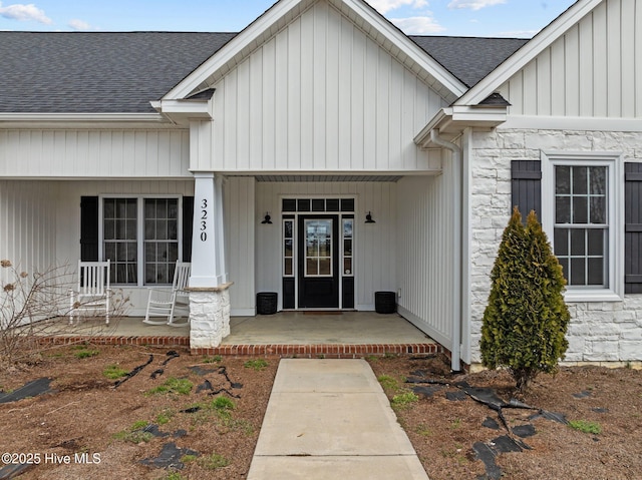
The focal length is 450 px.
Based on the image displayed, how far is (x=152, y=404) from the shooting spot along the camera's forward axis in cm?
432

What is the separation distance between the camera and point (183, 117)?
585cm

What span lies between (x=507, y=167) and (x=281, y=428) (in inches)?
149

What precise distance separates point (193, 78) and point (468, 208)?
12.3 feet

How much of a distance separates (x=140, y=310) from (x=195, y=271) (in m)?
2.76

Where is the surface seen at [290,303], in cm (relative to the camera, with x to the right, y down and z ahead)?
(-62, 127, 916)

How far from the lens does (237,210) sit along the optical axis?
8500 mm

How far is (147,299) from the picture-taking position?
8273 millimetres

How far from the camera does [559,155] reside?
17.6 ft

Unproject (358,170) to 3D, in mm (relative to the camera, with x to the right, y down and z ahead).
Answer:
(497, -914, 6000)

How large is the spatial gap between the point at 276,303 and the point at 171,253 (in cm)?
217

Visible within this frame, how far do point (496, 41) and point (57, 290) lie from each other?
9.91 m

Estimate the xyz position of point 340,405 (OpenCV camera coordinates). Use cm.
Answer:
(19, 157, 432)

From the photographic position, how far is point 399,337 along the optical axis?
6629mm

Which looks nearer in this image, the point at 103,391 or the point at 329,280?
the point at 103,391

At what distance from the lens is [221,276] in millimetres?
6543

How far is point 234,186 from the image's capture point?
8453 millimetres

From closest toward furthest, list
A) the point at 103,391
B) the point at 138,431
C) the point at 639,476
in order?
the point at 639,476
the point at 138,431
the point at 103,391

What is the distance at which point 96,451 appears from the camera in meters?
3.37

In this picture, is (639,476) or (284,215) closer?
(639,476)

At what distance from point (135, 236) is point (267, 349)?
381cm

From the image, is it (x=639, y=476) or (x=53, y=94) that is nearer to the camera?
(x=639, y=476)

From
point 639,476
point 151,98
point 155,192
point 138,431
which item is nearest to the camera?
point 639,476
